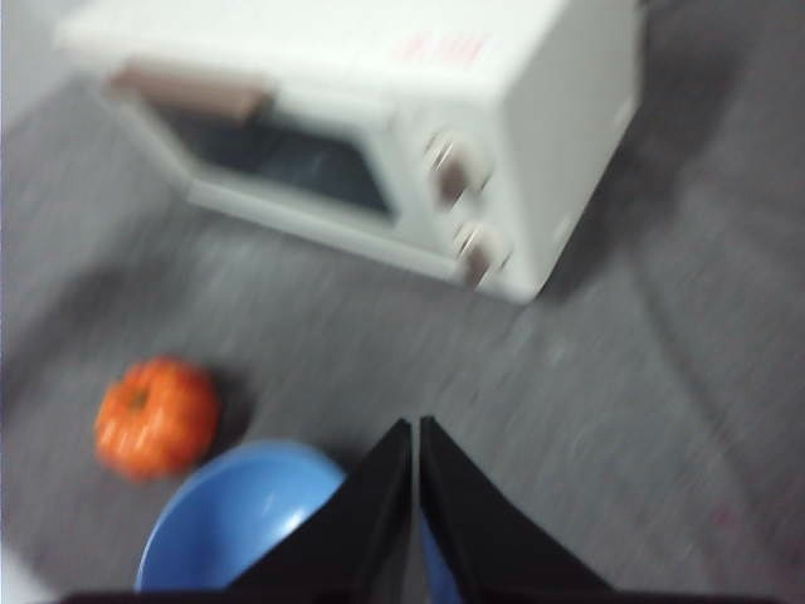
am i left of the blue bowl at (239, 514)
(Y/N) N.
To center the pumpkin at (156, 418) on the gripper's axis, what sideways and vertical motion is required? Left: 6.8 inches and down: 5.6 inches.
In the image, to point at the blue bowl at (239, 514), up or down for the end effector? Down.
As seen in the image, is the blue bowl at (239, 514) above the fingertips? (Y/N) N.
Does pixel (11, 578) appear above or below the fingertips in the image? Below.
